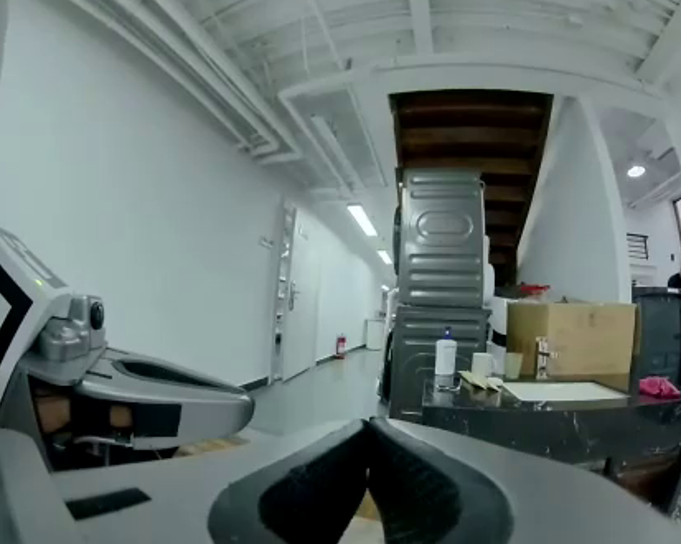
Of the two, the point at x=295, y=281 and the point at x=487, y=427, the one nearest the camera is the point at x=487, y=427.
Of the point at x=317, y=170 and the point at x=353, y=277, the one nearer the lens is the point at x=317, y=170.
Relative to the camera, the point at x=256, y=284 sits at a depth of 2.5 metres.
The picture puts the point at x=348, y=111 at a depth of 2.1 metres.
